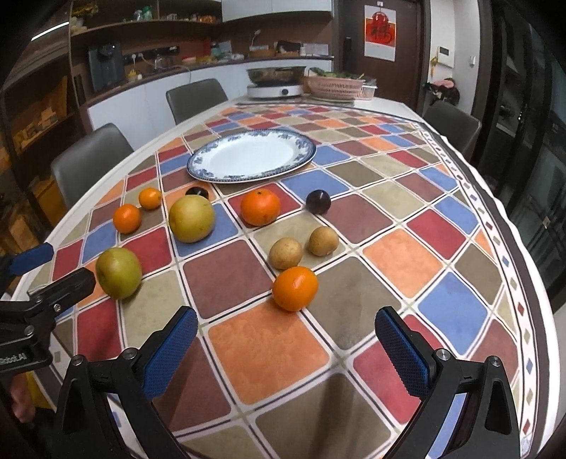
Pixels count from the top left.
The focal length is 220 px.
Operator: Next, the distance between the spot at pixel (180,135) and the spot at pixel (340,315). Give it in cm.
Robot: 59.2
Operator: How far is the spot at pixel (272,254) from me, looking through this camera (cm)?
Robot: 18.1
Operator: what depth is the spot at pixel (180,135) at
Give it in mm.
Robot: 497
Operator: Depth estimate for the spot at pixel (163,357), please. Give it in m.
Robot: 0.069
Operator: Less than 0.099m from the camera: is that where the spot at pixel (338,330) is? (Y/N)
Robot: N
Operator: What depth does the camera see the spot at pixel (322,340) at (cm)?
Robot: 14.4
